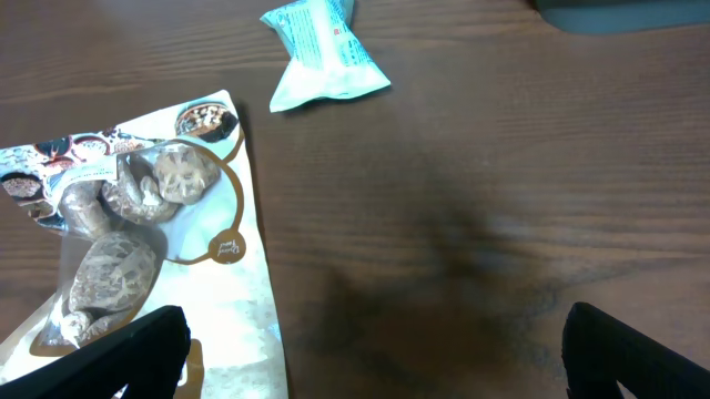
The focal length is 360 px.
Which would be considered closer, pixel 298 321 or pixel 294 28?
pixel 298 321

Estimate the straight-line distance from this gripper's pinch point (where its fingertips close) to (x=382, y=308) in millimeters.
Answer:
109

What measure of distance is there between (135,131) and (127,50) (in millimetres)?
177

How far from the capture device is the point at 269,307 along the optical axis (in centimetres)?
21.0

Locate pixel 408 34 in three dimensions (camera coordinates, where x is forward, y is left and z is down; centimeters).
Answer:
(30.0, -4.2, -13.8)

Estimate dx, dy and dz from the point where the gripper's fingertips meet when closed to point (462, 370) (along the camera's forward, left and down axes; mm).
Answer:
(83, -53, 51)

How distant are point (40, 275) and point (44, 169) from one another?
0.078 m

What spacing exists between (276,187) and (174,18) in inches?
10.51

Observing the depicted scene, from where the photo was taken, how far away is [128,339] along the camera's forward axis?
0.077 m

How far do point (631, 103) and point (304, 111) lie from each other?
224mm

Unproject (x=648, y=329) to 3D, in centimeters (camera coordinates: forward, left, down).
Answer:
(17.1, -14.0, 6.2)

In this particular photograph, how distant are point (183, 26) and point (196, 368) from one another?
338 millimetres

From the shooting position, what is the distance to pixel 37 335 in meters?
0.183

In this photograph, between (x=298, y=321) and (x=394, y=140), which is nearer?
(x=298, y=321)

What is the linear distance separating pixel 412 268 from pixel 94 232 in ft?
0.608

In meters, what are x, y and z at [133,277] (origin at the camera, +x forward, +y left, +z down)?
(0.205, 0.129, 0.044)

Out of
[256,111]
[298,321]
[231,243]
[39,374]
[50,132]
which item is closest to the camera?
[39,374]

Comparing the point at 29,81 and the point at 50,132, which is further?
the point at 29,81

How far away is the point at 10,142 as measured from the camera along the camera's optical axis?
0.330 meters

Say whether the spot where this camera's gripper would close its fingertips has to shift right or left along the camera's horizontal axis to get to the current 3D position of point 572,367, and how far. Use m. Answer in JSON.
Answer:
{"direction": "right", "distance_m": 0.049}

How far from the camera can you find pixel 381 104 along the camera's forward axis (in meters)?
0.269

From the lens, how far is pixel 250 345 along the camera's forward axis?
198 millimetres

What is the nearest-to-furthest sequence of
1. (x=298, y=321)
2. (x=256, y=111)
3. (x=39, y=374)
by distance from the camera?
(x=39, y=374) < (x=298, y=321) < (x=256, y=111)

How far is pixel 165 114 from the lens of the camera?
0.841 feet

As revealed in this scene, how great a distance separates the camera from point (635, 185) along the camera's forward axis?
0.205 meters

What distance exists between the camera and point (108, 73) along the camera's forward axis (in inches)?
13.97

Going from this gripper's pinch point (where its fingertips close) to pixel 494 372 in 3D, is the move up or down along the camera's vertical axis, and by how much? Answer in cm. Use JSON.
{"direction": "down", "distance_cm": 5.1}
